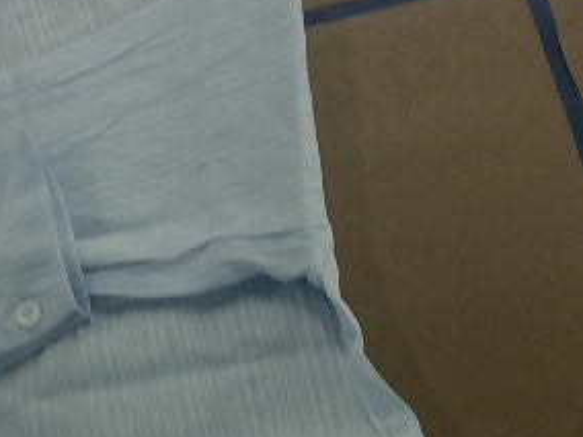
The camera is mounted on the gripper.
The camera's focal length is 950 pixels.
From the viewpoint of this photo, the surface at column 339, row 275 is 0.45 meters away.
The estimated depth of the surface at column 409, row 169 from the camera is 0.47 meters.
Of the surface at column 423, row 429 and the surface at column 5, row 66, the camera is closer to the surface at column 423, row 429.
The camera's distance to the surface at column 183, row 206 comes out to 0.47 meters.
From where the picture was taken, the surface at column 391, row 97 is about 0.49 meters away.
